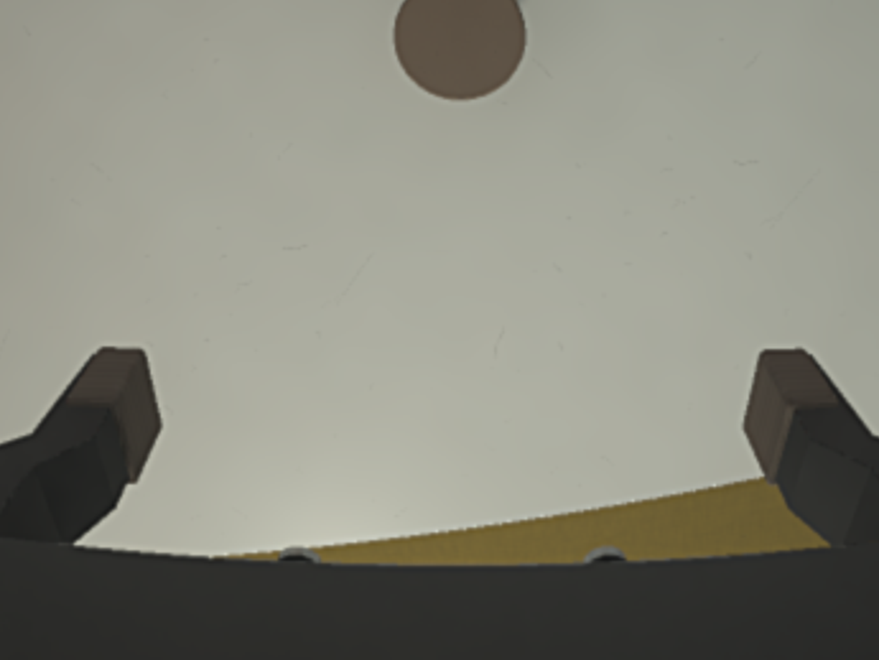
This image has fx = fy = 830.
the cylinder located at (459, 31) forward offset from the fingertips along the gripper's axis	11.3 centimetres
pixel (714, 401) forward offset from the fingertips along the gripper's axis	16.4 centimetres
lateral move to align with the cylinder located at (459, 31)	0.2 centimetres right
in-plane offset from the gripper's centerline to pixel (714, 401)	11.2 centimetres right, 12.3 centimetres down
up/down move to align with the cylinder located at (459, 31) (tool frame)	4.0 centimetres up
